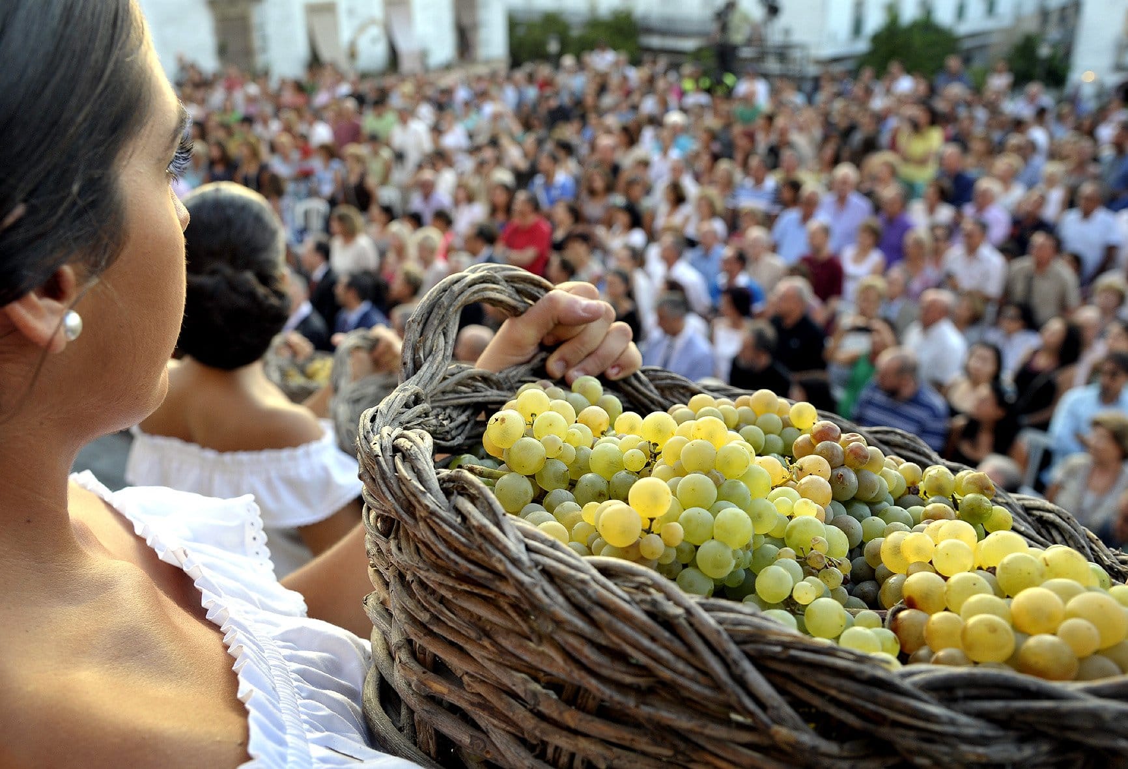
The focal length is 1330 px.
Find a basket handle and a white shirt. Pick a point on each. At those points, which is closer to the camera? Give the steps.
Basket handle: pixel (449, 307), depth ≈ 122.3 cm
White shirt: pixel (260, 477), depth ≈ 172.4 cm
Comparison: 122.3 < 172.4
Closer: basket handle
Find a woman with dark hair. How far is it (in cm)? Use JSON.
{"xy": [237, 389], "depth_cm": 176.4}
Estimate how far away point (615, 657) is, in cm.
97.8
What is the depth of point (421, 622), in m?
1.063
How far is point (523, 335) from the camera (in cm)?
129.5
